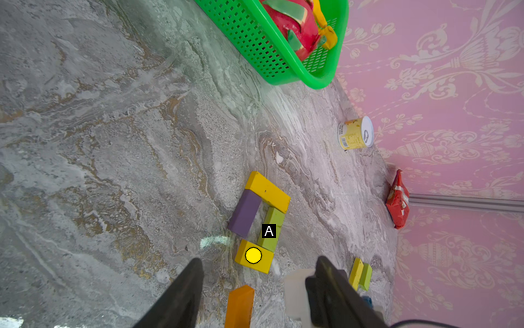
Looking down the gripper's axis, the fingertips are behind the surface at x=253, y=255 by 4.8 inches.
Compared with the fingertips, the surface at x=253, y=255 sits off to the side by 0.4 inches left.
